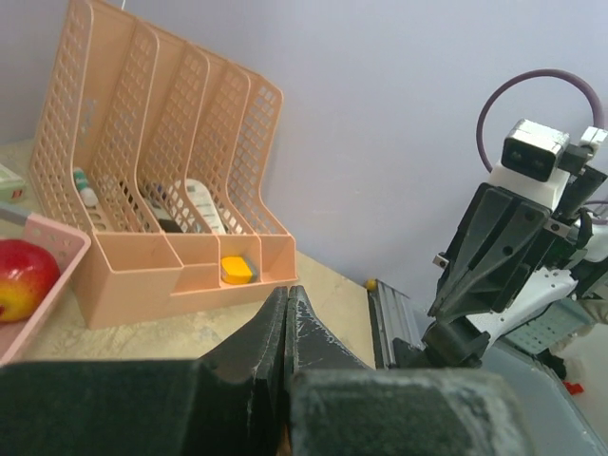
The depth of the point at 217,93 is 65.4 centimetres.
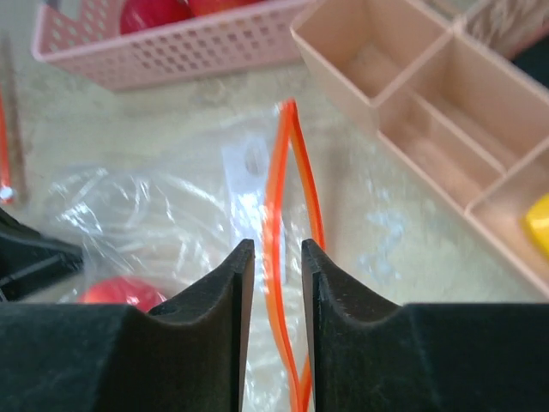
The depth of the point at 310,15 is 22.8 centimetres.
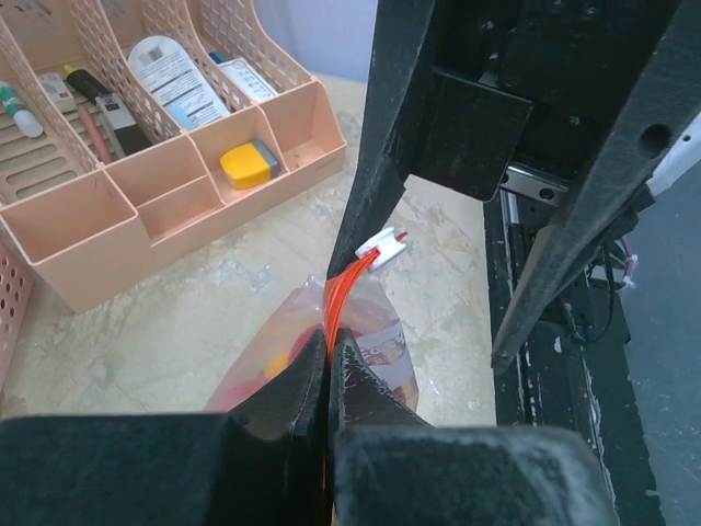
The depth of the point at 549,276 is 12.6 centimetres.
